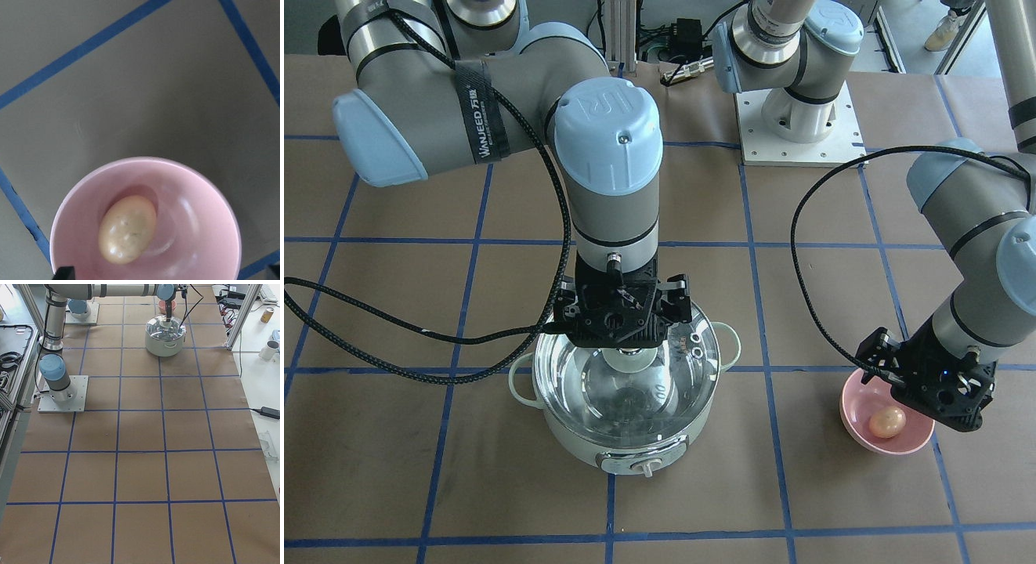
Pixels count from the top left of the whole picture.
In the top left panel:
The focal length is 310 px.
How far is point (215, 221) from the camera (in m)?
0.23
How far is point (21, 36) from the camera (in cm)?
25.7
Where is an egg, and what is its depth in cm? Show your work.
Position in the image: (127, 229)
Edges: (116, 263), (138, 195)
Size in the image = sqrt((138 - 116)**2 + (263 - 195)**2) = 71 px
Physical size ~ 5.7 cm
Distance from the camera = focal length * physical size / size in the image = 310 * 5.7 / 71 = 24.9 cm
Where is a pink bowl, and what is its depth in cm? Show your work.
Position in the image: (202, 200)
Edges: (50, 239), (240, 239)
Size in the image = 240 - 50 = 190 px
Physical size ~ 13.4 cm
Distance from the camera = focal length * physical size / size in the image = 310 * 13.4 / 190 = 21.9 cm
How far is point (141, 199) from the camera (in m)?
0.25
